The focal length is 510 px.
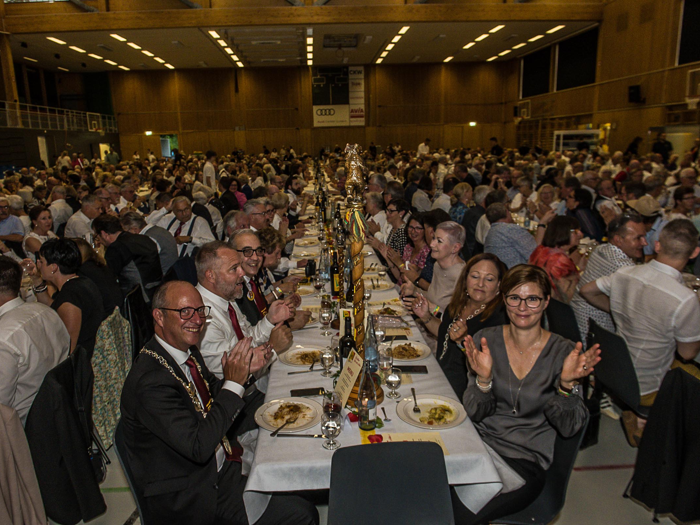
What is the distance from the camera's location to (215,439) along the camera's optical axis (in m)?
1.92

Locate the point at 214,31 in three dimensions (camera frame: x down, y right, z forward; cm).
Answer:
(-763, -449, 1657)

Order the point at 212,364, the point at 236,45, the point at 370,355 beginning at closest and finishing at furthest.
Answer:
the point at 370,355 < the point at 212,364 < the point at 236,45

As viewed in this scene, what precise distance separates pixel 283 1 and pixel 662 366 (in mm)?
16692

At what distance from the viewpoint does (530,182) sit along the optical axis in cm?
884

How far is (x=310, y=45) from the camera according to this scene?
19.4 metres

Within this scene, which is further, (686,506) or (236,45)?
(236,45)

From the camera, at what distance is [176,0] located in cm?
1592

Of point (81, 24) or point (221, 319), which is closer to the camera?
point (221, 319)

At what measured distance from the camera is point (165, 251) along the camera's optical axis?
5.44 m

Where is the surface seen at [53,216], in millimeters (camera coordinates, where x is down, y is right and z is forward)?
(-652, -4189, 7031)

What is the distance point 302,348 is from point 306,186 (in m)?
11.5

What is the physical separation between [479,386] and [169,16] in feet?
54.6

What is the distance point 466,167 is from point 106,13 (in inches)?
495

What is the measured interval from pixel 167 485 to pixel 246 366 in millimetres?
537

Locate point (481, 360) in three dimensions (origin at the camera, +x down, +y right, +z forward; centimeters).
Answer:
(43, 57, 224)

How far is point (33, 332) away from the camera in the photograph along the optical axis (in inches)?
102

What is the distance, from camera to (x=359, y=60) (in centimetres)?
2371

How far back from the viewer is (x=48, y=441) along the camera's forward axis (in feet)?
7.85

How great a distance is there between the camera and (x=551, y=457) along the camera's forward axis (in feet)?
7.48

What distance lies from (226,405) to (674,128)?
1568 centimetres

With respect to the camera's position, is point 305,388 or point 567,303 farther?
point 567,303

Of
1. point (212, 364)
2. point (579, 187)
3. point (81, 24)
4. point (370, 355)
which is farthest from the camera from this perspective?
point (81, 24)
